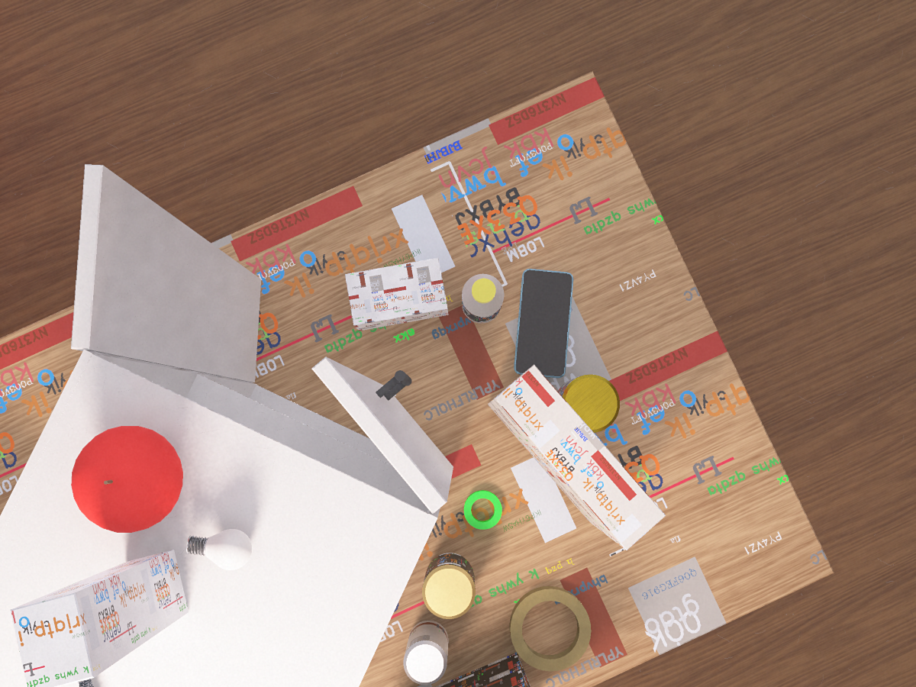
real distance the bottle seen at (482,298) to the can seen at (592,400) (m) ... 0.19
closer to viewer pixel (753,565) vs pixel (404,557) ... pixel (404,557)
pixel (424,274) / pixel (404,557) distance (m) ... 0.61
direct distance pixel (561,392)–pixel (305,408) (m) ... 0.35
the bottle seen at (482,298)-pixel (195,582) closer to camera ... pixel (195,582)
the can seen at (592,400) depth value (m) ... 1.26
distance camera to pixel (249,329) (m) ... 1.32
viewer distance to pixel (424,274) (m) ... 1.30
